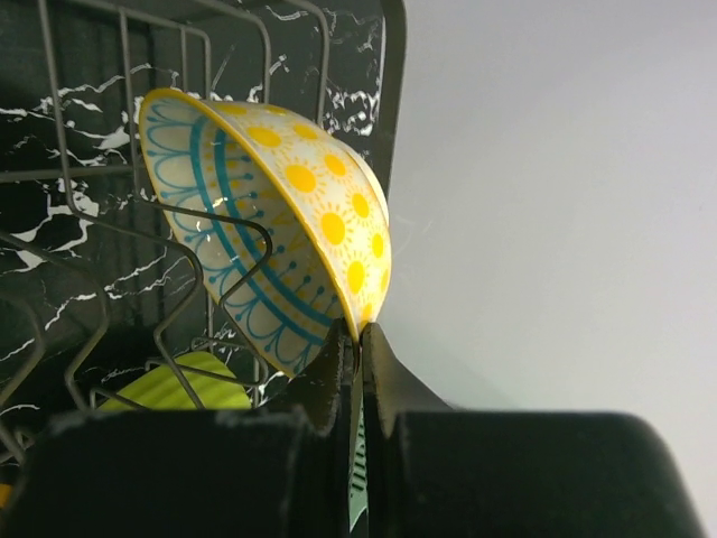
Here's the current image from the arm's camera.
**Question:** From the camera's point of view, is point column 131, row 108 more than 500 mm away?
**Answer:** nope

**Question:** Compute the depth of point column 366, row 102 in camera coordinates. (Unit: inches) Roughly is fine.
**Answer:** 16 in

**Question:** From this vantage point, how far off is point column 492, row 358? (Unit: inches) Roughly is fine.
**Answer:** 19 in

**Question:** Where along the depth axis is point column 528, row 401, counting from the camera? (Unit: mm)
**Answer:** 494 mm

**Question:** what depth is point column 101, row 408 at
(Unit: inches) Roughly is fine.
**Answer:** 9 in

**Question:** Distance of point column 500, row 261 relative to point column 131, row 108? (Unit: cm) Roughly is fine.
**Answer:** 35 cm

